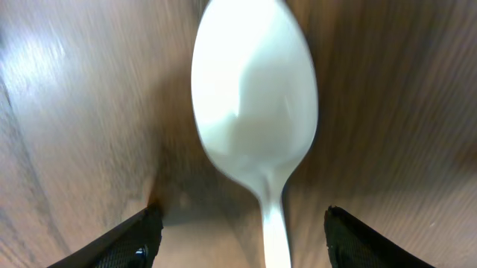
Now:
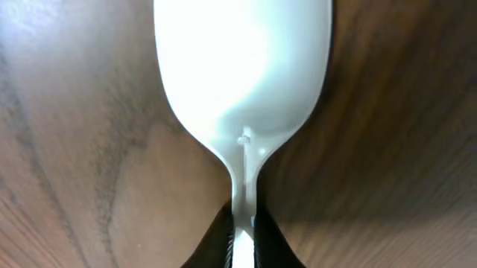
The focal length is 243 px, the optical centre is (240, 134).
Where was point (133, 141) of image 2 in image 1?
[130, 194]
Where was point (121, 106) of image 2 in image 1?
[117, 171]
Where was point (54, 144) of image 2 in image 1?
[67, 208]
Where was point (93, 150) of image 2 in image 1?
[99, 207]
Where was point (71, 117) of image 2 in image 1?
[79, 185]
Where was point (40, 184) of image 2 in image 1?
[56, 242]
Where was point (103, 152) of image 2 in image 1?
[107, 207]
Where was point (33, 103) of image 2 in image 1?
[49, 179]
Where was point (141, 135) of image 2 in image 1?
[136, 189]
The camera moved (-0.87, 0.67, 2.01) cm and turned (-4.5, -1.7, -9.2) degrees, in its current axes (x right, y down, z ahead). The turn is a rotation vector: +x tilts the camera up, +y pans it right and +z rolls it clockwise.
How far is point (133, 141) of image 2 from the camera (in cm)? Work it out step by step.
In image 1: (130, 194)
Lens distortion: small
Corrected for the turn = (130, 194) rotated by (4.5, 1.7, 9.2) degrees = (134, 156)
Shift in y = 156 - 141 = 15 px
Pixels from centre = 156 - 134 = 22 px
Depth = (focal length × move down - pixels from centre × move ahead) / shift = (243 × 0.67 - 22 × 2.01) / 15 = (162.81 - 44.22) / 15 = 118.59 / 15 = 7.9 cm
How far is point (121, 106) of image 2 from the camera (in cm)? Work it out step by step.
In image 1: (117, 171)
Lens distortion: small
Corrected for the turn = (117, 171) rotated by (4.5, 1.7, 9.2) degrees = (124, 132)
Shift in y = 132 - 106 = 26 px
Pixels from centre = 132 - 134 = -2 px
Depth = (focal length × move down - pixels from centre × move ahead) / shift = (243 × 0.67 - (-2) × 2.01) / 26 = (162.81 - (-4.02)) / 26 = 166.83 / 26 = 6.4 cm
